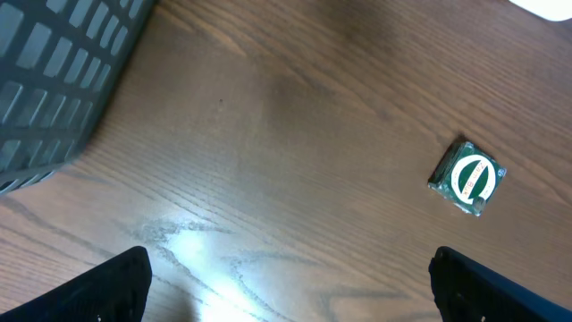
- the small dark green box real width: 7 centimeters
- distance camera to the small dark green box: 33 centimeters
